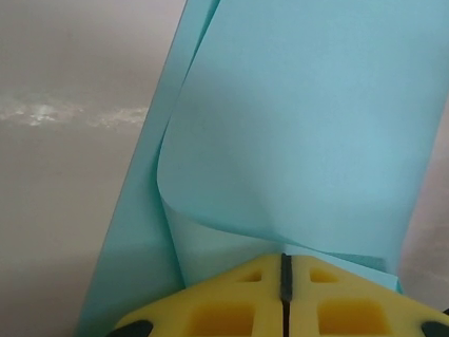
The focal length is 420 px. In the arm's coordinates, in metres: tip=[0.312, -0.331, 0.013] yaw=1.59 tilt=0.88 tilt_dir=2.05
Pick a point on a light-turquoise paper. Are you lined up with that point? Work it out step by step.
Light-turquoise paper: at (299, 98)
Where the gripper would land if lowered straight down: (269, 267)
Gap right in the image ≈ 0.010 m
Gap up in the image ≈ 0.039 m
Image right, in the arm's axes = (cos(yaw), sin(yaw)) = (cos(1.59), sin(1.59)) = (-0.019, 1.000)
Image up, in the arm's axes = (-sin(yaw), cos(yaw)) = (-1.000, -0.019)
Move = gap right × image right + gap up × image up = 0.010 × (-0.019, 1.000) + 0.039 × (-1.000, -0.019) = (-0.039, 0.009) m
Target = tip + move = (0.312, -0.331) + (-0.039, 0.009) = (0.273, -0.322) m
Length of the move = √((-0.039)² + 0.009²) = 0.040 m
Lined up (within 0.02 m)? 0.040 ≥ 0.02, so no
